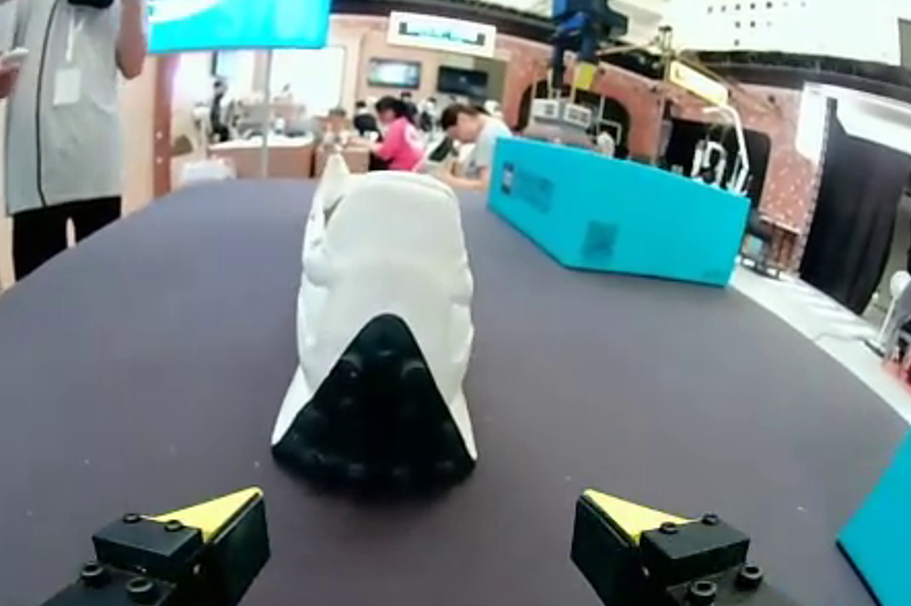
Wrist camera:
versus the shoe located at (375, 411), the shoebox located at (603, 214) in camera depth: farther
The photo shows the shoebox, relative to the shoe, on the right.
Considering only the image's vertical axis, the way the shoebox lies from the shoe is up.
